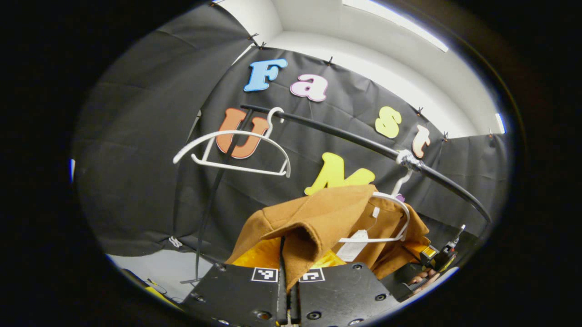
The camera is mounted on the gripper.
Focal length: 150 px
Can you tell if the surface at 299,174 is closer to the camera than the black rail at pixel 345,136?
No.
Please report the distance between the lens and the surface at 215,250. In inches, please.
32.9 in.
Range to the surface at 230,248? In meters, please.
0.836 m.
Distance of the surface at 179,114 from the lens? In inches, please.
26.2 in.
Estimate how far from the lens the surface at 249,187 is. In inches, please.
29.6 in.
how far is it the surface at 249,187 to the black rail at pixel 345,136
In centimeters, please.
63.5 cm.
